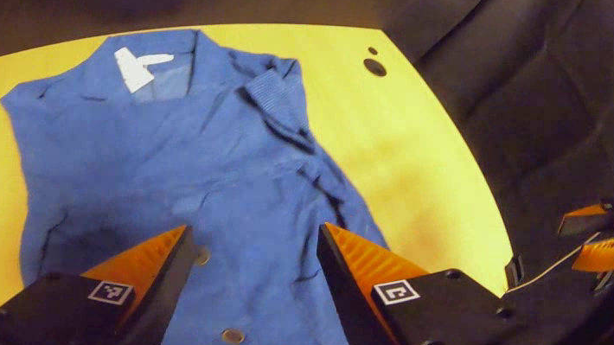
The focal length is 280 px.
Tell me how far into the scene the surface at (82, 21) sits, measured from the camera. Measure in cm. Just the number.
22.4
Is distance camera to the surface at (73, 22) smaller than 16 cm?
no
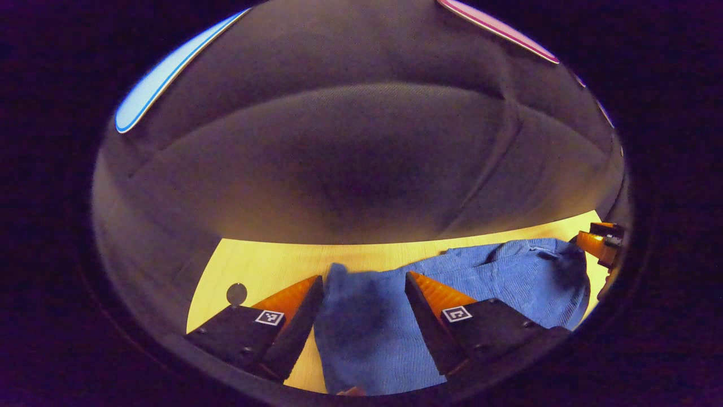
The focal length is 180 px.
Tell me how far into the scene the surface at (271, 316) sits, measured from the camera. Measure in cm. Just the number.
7.1
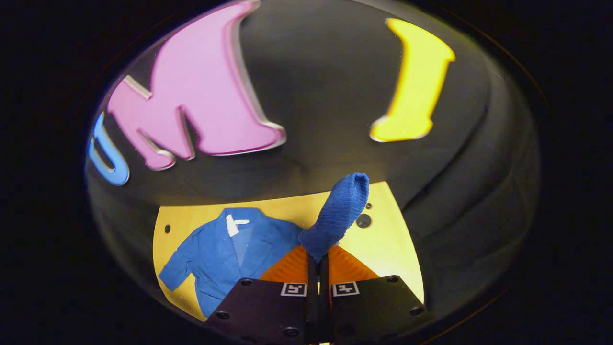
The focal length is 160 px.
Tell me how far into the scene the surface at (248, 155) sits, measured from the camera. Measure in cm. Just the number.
31.8
